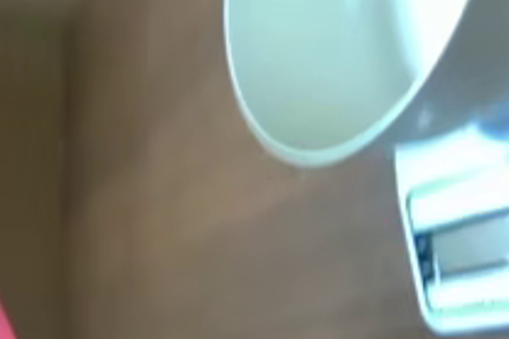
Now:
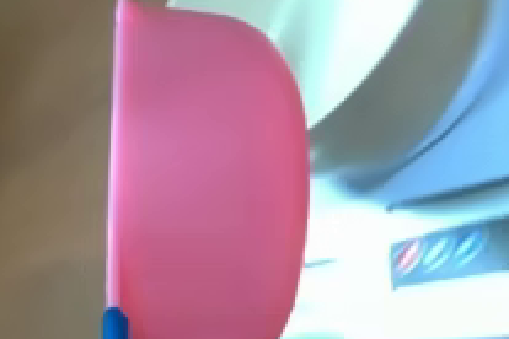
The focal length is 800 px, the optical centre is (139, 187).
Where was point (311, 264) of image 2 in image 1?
[460, 225]
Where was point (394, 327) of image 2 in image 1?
out of view
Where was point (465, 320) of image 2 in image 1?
out of view
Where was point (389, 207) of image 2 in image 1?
out of view
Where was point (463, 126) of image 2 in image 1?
out of view
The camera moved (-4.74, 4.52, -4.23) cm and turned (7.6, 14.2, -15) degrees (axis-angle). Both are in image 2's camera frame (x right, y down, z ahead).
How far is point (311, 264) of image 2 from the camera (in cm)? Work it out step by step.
Match in image 1: (460, 225)
Lens distortion: small
With the camera's turn undone = (460, 225) rotated by (-7.6, -14.2, 15) degrees = (220, 380)
Shift in y = 380 - 264 = 116 px
Pixels from centre = 380 - 187 = 193 px
Depth = (focal length * move down - pixels from centre * move ahead) / shift = (800 * 4.52 - 193 * (-4.23)) / 116 = (3616 - (-816.39)) / 116 = 4432.39 / 116 = 38.2 cm
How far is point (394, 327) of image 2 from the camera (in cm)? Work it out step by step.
Match in image 1: out of view, so can't triangulate
Estimated depth ≈ 34.1 cm
